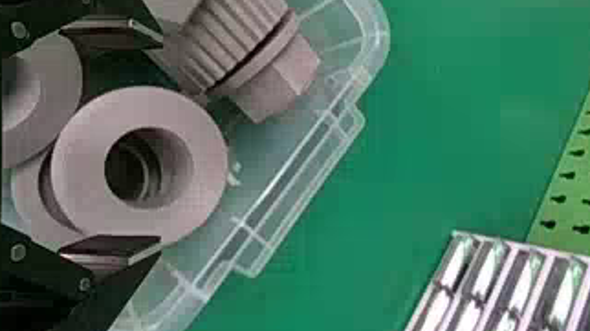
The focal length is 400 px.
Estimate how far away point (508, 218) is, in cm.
60.8
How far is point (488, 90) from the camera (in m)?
0.592
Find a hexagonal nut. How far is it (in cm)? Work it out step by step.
Position in the image: (264, 97)
Endpoints: (245, 114), (314, 51)
Size in the image = √((314 - 245)² + (114 - 51)²) = 93 px
Real size ≈ 7.5 cm
Distance from the camera = focal length × real size / size in the image = 400 × 7.5 / 93 = 32.3 cm
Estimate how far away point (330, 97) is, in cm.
27.9
